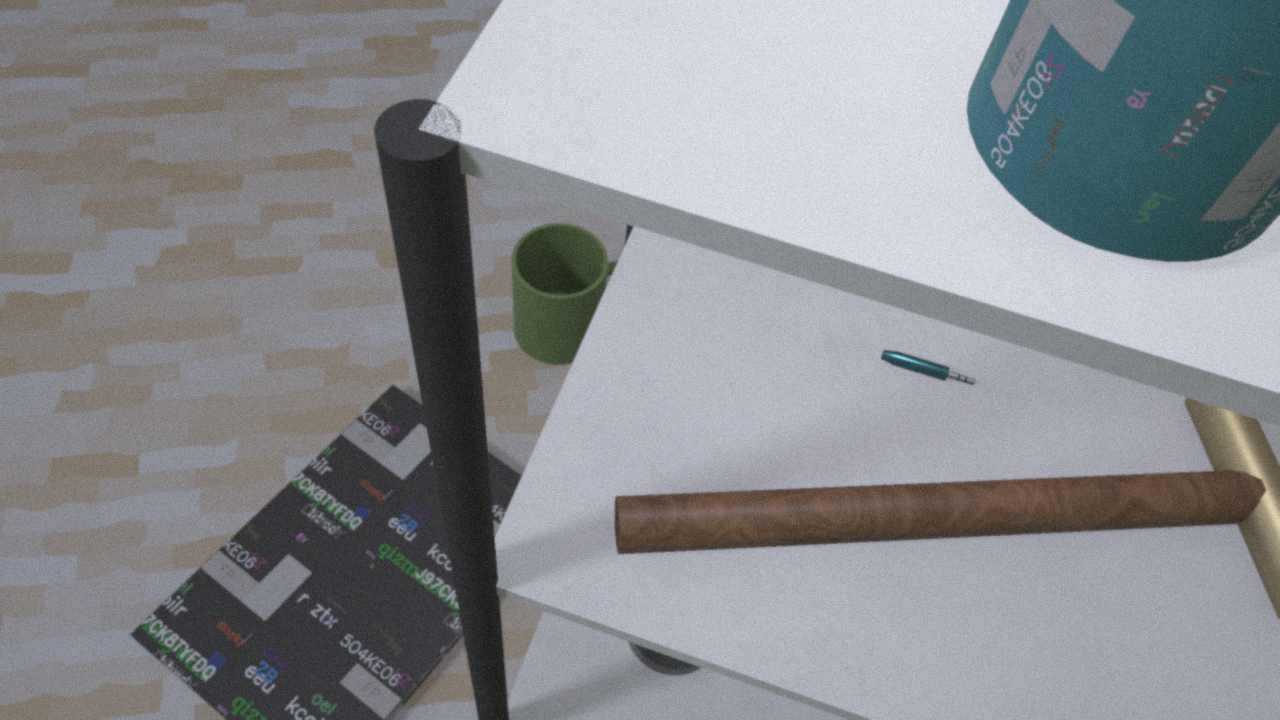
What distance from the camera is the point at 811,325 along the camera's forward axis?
529 millimetres

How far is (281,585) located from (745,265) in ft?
1.271

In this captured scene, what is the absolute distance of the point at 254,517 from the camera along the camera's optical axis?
2.353 feet

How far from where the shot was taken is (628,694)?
26.67 inches

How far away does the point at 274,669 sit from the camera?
662 mm

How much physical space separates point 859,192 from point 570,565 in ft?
0.880

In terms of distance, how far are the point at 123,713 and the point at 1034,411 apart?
1.896 feet

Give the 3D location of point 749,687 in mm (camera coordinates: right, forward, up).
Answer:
(73, 687, -218)

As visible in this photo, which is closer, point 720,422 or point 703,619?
point 703,619

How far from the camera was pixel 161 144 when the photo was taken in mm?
918

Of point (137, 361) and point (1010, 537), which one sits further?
point (137, 361)

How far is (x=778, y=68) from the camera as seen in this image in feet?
0.797

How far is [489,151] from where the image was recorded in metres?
0.220

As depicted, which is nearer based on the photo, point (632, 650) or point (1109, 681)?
point (1109, 681)

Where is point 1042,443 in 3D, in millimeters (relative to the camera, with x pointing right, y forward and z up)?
(196, 502, -41)

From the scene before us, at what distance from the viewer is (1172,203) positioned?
19.8 cm

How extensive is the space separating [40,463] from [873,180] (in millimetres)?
716
